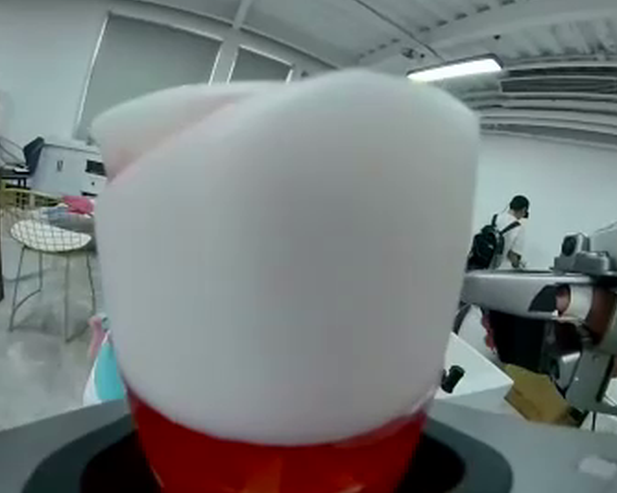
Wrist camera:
Which has the lower depth value, the bottle at pixel (283, 348) or pixel (154, 41)?
=> The bottle at pixel (283, 348).
Between pixel (209, 78) and the bottle at pixel (283, 348), how far is it?
=> Estimated: 148.6 in.
distance from pixel (95, 388) to pixel (372, 281)?
=> Around 21.1 in.
